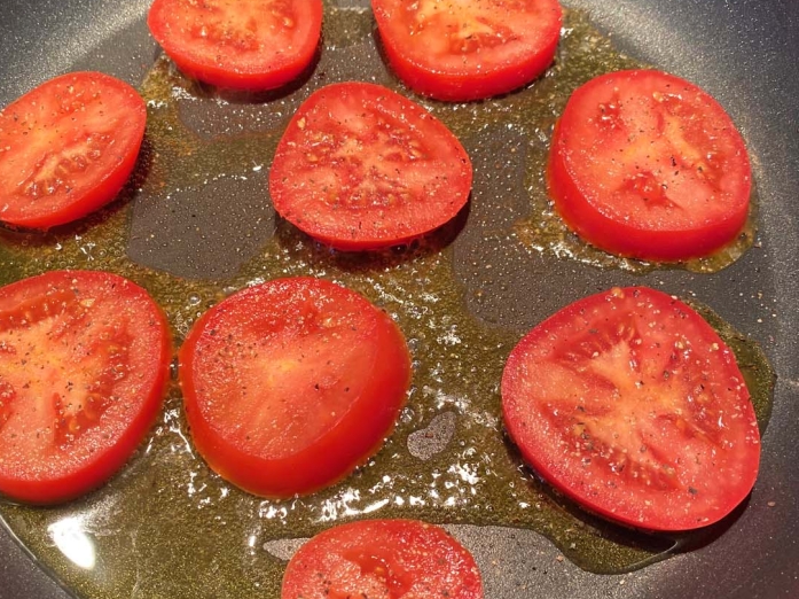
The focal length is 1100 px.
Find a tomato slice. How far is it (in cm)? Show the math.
Pixel: (634, 411)
Opposite edges: (527, 335), (747, 491)
Size in the image = √((747 − 527)² + (491 − 335)²) = 270 px
Actual size ≈ 6.8 cm
Depth = focal length × actual size ÷ size in the image = 1100 × 6.8 ÷ 270 = 27.7 cm
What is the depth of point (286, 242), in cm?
32.2
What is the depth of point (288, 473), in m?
0.28
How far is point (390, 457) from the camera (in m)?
0.29
